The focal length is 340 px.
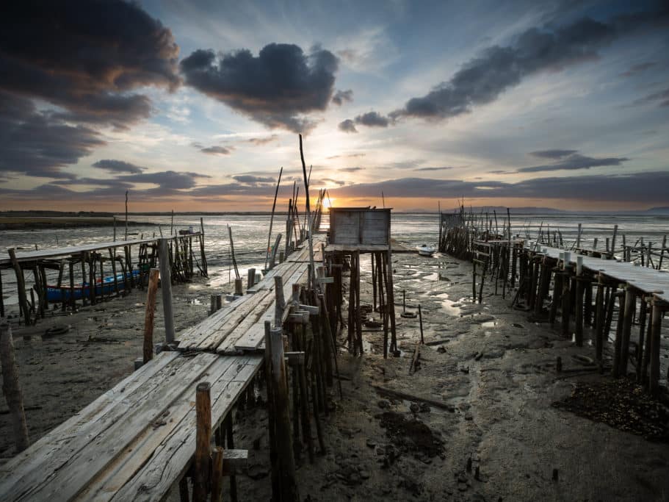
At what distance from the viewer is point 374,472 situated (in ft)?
17.5

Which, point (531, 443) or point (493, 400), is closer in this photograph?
point (531, 443)

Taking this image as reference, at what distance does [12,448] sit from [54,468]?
4.68 meters

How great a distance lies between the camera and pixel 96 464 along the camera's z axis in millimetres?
2815

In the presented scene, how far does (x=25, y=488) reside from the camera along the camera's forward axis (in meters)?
2.59

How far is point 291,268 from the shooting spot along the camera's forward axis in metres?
10.8

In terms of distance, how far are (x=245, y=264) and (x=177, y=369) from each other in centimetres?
2293

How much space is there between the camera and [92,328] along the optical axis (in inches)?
485

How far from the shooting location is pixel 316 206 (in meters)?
21.0

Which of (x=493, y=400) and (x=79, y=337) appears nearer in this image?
(x=493, y=400)

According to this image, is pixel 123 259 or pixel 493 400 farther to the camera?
pixel 123 259

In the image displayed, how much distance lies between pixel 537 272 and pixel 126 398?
46.4 ft

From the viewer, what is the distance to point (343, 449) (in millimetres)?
5882

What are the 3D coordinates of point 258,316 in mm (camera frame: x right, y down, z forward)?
(-1389, 1216, 6348)

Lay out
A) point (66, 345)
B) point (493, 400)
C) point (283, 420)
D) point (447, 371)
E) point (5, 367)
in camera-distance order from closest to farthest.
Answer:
1. point (5, 367)
2. point (283, 420)
3. point (493, 400)
4. point (447, 371)
5. point (66, 345)

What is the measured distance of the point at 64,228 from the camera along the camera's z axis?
61433mm

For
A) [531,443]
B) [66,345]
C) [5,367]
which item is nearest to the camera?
[5,367]

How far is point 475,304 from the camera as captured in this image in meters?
14.5

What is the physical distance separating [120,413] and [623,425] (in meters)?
8.12

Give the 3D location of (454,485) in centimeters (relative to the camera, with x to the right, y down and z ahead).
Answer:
(184, 357, 509)

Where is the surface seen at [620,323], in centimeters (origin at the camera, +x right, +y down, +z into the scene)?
(672, 171, 768)

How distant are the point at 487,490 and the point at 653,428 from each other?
360cm

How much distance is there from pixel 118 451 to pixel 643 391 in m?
9.57
